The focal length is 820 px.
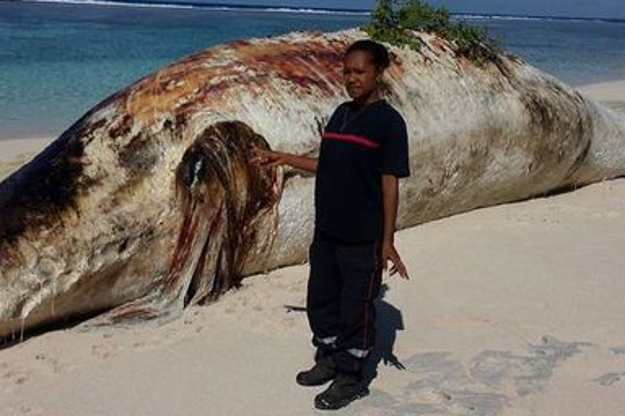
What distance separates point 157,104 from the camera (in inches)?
230

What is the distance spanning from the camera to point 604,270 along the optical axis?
6195mm

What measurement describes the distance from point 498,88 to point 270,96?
272 centimetres

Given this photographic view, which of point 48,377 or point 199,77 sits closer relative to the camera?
point 48,377

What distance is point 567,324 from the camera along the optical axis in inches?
205

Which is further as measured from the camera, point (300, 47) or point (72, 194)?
point (300, 47)

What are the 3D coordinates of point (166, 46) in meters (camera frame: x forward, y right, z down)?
(37.08, -6.72, -7.47)

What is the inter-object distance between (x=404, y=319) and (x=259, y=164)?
1.49m

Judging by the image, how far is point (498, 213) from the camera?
7.89m

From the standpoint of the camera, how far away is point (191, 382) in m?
4.43

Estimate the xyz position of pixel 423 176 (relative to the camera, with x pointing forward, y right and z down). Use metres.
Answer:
(7.08, 0.95, -0.28)

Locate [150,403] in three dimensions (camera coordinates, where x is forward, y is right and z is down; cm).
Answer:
(419, -83, 100)

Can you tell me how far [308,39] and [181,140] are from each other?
75.6 inches

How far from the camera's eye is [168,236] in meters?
5.47

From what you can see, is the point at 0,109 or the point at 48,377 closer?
the point at 48,377

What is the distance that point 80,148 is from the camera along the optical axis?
18.2 feet

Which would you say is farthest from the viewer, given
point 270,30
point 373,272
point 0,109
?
point 270,30

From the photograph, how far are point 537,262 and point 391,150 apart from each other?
2.82 meters

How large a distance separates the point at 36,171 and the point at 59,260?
78 cm

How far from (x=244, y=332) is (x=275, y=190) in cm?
130

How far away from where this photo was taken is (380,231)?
4184 mm

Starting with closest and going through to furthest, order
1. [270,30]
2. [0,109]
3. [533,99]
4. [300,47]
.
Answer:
[300,47] < [533,99] < [0,109] < [270,30]

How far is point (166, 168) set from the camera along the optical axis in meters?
5.52
